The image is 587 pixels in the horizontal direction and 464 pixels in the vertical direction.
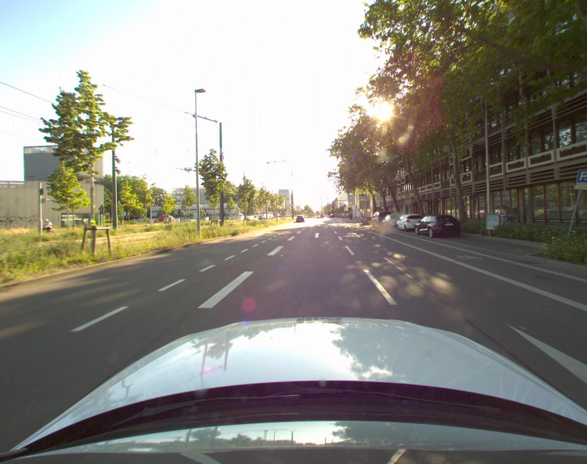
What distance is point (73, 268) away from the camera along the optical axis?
303 inches

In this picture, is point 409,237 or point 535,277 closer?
point 535,277

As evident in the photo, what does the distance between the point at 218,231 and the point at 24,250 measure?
1063 centimetres

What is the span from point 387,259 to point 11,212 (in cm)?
4808

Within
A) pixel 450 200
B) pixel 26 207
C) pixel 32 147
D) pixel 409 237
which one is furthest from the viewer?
pixel 32 147

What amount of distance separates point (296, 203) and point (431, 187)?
4200cm

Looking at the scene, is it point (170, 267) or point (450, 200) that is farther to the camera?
point (450, 200)

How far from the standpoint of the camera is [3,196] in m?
37.0

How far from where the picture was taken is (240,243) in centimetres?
1472

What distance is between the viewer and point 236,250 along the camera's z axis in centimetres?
1219

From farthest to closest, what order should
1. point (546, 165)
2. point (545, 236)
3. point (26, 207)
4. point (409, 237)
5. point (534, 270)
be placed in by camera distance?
point (26, 207) > point (546, 165) > point (409, 237) > point (545, 236) > point (534, 270)

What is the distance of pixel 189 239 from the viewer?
1533cm

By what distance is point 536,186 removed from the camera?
829 inches

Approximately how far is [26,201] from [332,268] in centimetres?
4822

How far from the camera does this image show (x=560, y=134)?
58.6 ft

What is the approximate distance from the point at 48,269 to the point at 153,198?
2620 cm

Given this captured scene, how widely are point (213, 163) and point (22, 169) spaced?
46.3 m

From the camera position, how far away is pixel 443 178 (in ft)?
120

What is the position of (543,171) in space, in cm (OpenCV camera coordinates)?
(1887, -444, 1933)

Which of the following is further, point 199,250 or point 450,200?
point 450,200

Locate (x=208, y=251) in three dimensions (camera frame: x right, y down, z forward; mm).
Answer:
(-3427, 761, 11774)

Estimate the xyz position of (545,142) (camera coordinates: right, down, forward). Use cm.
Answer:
(1903, -661, 1916)

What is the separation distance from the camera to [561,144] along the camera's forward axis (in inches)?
705
